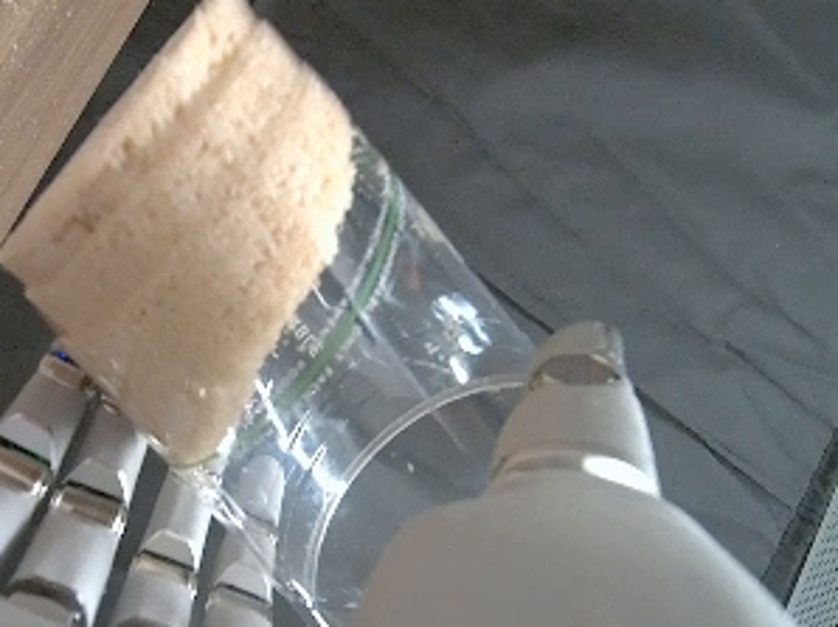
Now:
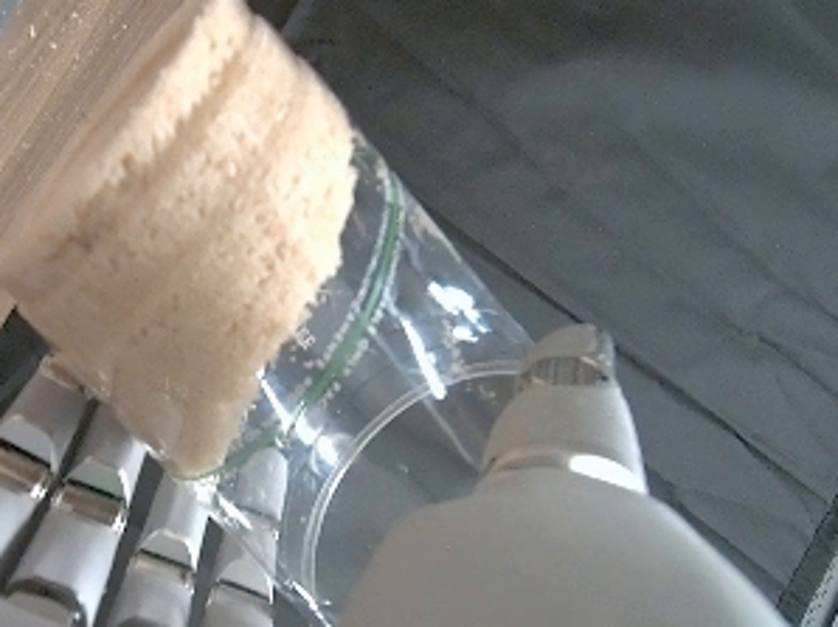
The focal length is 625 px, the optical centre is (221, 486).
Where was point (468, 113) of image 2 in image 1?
[436, 115]
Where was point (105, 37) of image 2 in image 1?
[47, 27]
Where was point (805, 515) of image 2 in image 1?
[772, 523]
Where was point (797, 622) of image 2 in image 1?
out of view
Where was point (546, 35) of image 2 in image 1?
[515, 35]
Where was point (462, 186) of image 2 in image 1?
[432, 192]
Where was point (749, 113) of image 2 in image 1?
[714, 119]
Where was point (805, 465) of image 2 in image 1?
[771, 473]
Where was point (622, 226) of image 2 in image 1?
[592, 233]
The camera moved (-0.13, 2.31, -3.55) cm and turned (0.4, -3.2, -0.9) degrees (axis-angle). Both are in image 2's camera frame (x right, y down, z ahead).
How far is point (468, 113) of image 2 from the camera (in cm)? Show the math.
Match in image 1: (436, 115)
Lens distortion: small, but non-square pixels can throw off triangulation
Estimated depth: about 61.6 cm
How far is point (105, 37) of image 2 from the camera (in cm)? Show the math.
Match in image 1: (47, 27)
Lens distortion: small, but non-square pixels can throw off triangulation
Estimated depth: about 42.1 cm
